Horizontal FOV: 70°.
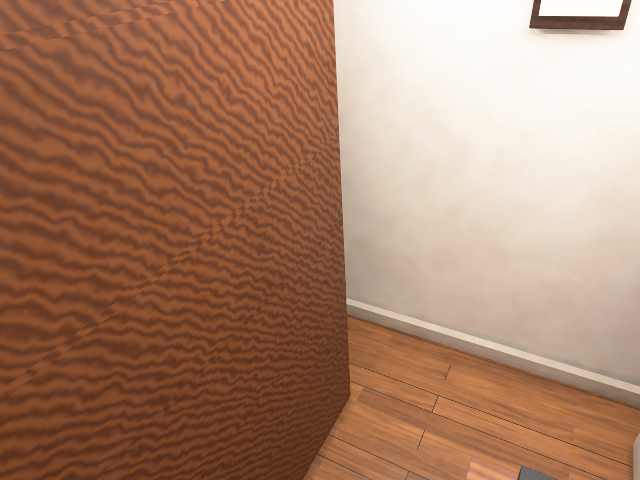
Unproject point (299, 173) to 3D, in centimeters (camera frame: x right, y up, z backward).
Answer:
(-7.4, 24.0, -166.2)

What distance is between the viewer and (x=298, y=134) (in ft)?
5.240

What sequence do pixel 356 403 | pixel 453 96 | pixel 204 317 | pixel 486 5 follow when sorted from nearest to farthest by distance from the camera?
pixel 204 317 → pixel 486 5 → pixel 453 96 → pixel 356 403

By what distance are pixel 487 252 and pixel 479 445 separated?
106.2 centimetres

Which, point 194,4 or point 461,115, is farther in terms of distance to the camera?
point 461,115

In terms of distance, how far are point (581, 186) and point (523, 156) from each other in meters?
0.307

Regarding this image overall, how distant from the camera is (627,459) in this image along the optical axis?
236.4 cm

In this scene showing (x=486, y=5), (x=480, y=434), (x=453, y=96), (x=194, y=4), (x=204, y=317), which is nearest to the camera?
(x=194, y=4)

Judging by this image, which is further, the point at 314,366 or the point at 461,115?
the point at 461,115

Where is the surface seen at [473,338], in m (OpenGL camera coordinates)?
(0.996, -0.639, -2.985)

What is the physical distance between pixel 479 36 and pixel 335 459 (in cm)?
224.1

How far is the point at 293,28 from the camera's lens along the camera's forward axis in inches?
56.41

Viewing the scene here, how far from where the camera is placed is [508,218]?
99.15 inches

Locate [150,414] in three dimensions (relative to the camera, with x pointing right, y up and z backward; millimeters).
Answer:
(-458, -471, -1242)

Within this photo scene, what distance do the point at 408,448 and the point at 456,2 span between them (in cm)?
225.1

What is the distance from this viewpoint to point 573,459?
2.382 metres

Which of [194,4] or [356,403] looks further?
[356,403]

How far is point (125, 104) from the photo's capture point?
0.963m

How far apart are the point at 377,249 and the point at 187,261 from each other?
6.520ft

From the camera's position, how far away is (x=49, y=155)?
84.5cm

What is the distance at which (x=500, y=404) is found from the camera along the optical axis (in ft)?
8.793

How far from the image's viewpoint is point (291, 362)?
195.2 cm

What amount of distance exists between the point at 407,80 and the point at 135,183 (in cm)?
176.3
